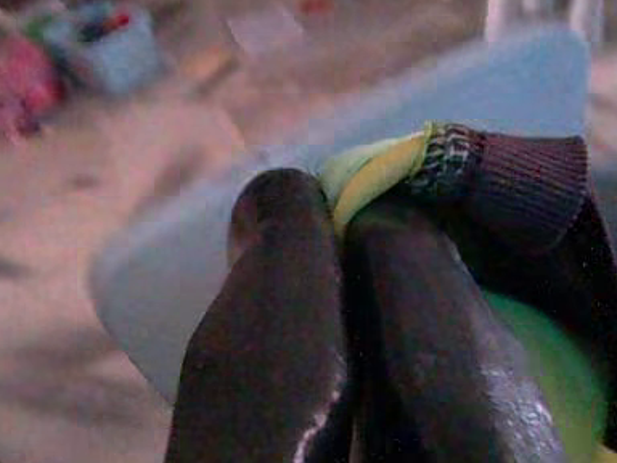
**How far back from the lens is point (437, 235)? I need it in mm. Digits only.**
79

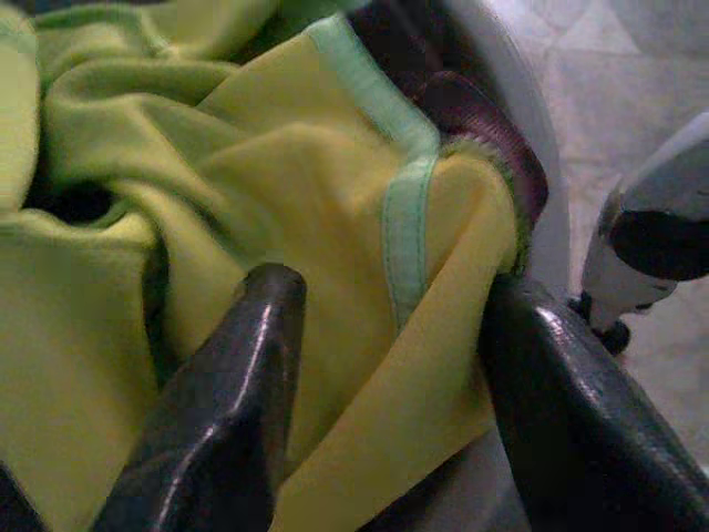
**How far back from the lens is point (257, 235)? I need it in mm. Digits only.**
110

